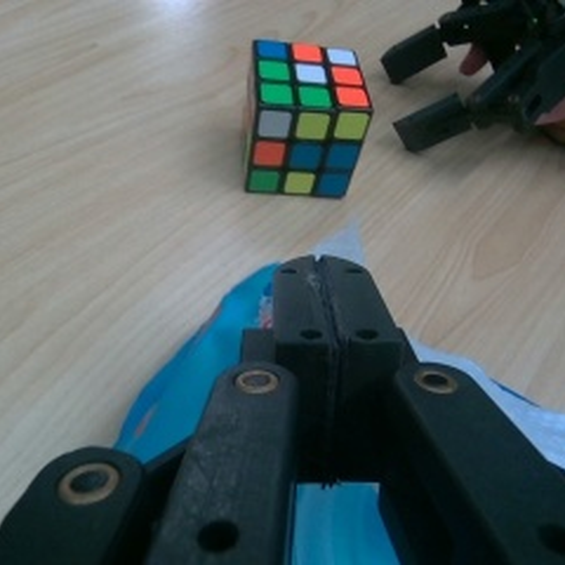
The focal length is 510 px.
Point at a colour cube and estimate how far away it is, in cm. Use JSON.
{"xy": [307, 114], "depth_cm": 23.7}
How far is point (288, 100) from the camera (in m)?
0.236
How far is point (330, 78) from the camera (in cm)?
25.0
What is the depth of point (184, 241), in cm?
25.2
